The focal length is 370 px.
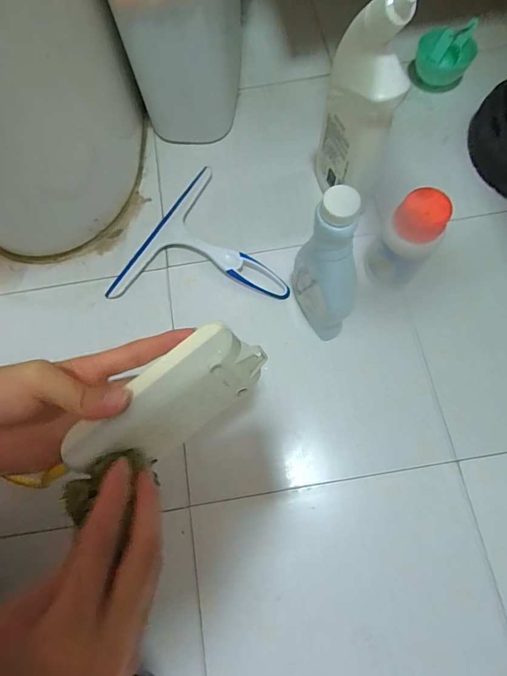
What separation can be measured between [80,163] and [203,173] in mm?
182

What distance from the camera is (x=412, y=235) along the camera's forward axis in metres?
0.382

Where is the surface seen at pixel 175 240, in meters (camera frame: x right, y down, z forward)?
(-0.108, -0.135, 0.509)

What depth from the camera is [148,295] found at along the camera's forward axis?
19.69 inches

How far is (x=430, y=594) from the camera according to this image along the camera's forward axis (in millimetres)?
377

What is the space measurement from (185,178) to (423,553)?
0.565 metres

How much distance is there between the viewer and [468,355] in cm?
44.4

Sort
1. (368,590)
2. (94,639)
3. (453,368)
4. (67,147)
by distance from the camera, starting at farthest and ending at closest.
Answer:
(67,147) → (453,368) → (368,590) → (94,639)

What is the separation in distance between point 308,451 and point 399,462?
0.102 meters

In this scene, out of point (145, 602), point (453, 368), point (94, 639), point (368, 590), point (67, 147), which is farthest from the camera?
point (67, 147)

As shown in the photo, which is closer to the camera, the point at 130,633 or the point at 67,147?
the point at 130,633

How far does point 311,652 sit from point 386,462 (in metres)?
0.204

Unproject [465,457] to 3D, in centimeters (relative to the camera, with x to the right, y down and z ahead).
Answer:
(23.6, 13.3, 41.1)

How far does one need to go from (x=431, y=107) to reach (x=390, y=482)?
0.564 metres

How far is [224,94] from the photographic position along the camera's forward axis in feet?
1.663

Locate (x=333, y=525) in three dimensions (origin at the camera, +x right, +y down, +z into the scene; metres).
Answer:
(0.087, 0.202, 0.397)

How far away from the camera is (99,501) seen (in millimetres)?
206

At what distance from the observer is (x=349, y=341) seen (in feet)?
1.494

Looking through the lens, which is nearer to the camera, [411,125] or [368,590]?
[368,590]

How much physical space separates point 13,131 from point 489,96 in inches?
25.82

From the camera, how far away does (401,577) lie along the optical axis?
382 millimetres

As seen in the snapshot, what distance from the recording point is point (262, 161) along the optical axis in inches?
22.00

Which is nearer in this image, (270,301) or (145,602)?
(145,602)
